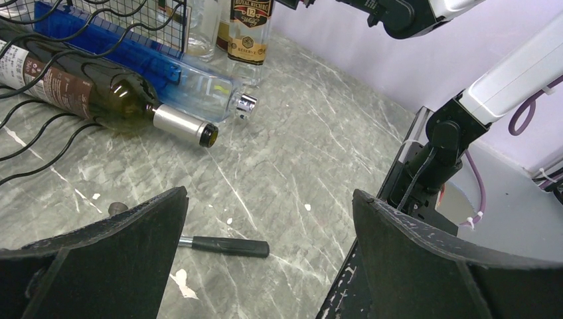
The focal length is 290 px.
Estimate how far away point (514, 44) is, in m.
0.559
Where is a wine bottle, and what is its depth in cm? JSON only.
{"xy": [87, 86], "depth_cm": 30.1}
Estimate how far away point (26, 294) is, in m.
0.056
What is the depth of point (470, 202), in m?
0.494
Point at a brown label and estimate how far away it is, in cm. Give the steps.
Pixel: (253, 14)
Opposite edges: (231, 13), (271, 13)
Size in the image = 271 - 231 = 40 px
Physical size ≈ 6.5 cm
Depth = focal length · physical size / size in the image = 290 · 6.5 / 40 = 47.1 cm
